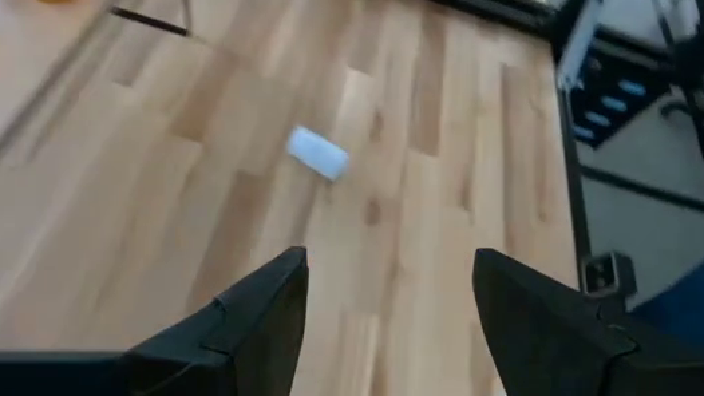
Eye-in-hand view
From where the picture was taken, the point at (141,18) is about 52.3 cm away.
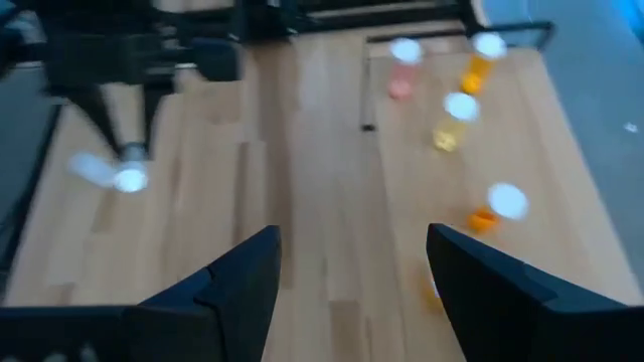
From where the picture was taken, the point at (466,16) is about 57.5 cm away.
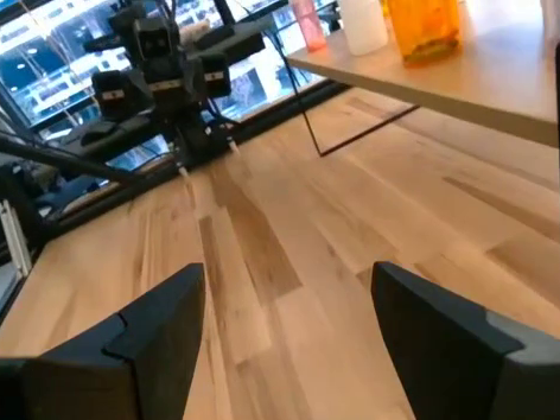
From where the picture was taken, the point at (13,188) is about 66.8 cm away.
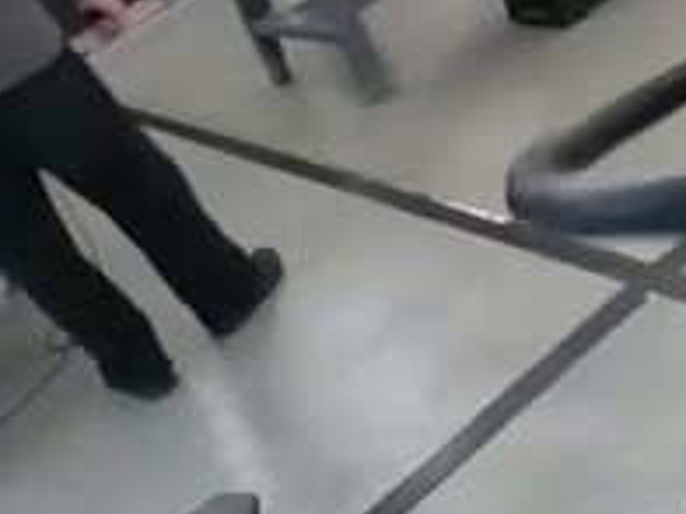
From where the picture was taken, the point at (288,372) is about 250.6 cm away.
